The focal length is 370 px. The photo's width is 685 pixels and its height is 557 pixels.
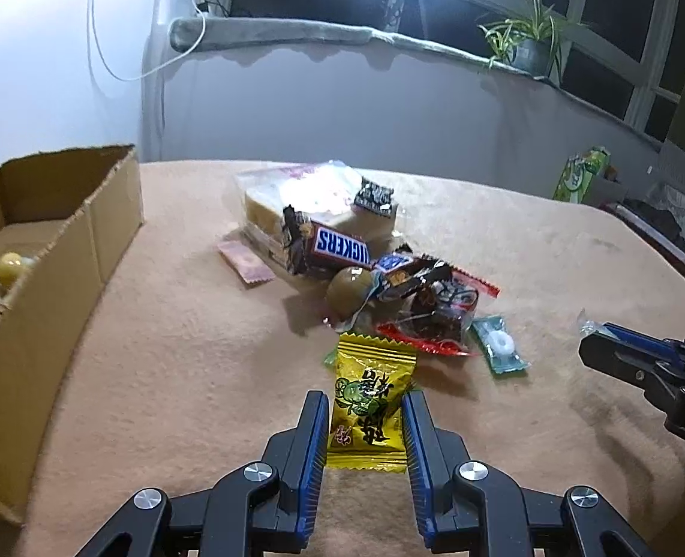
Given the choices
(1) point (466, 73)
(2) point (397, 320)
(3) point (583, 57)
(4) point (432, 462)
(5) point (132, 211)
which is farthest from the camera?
(3) point (583, 57)

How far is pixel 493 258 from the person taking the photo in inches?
11.93

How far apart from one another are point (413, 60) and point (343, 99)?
18.3 centimetres

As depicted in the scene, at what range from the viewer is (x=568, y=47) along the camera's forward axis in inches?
52.78

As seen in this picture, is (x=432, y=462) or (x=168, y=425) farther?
(x=168, y=425)

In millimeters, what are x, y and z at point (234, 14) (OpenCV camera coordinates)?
(-454, -1084, 1177)

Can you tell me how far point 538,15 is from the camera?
69.3 centimetres

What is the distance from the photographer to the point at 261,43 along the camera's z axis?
652 mm

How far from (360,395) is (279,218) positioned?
0.479 feet

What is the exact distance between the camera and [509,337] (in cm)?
20.7

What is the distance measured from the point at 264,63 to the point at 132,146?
56.6cm

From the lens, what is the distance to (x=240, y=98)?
2.343 feet

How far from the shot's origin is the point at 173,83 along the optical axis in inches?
25.93

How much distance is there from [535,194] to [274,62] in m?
0.804

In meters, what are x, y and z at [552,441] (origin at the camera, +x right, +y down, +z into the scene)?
(0.107, 0.082, 0.153)

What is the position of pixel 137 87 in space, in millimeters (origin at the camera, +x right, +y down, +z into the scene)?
(-414, -390, 586)

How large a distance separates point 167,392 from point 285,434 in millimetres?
90

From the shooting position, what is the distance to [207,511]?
60 millimetres

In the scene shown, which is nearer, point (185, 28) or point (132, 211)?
point (132, 211)

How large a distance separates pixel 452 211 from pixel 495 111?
623 millimetres

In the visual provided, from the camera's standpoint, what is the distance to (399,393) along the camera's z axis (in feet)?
0.377

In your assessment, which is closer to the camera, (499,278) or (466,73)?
(499,278)

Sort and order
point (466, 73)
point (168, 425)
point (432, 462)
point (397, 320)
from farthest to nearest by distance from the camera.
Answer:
1. point (466, 73)
2. point (397, 320)
3. point (168, 425)
4. point (432, 462)
